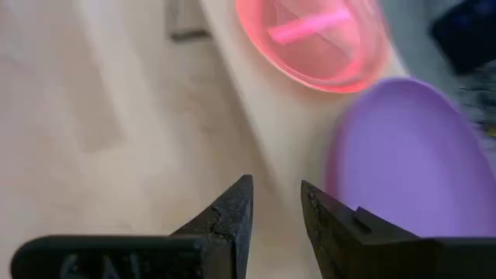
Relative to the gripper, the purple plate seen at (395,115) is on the right.
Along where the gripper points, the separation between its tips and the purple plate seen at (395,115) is 120 mm.
